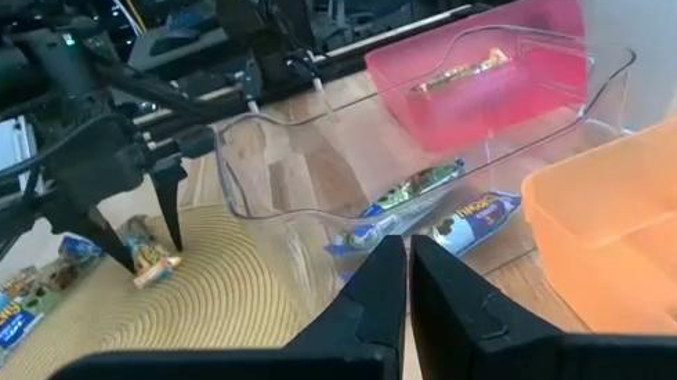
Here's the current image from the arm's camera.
From where the picture was taken, the surface at [283, 3] is about 108 centimetres away.
Between the surface at [556, 137] and the surface at [83, 115], the one lying at greater depth is the surface at [556, 137].
From the surface at [83, 115] to the surface at [290, 178] it is 21 centimetres.
From the lens, the surface at [174, 83] is about 105 centimetres away.
In the depth comparison of the surface at [184, 71] and the surface at [290, 178], the closer one is the surface at [290, 178].
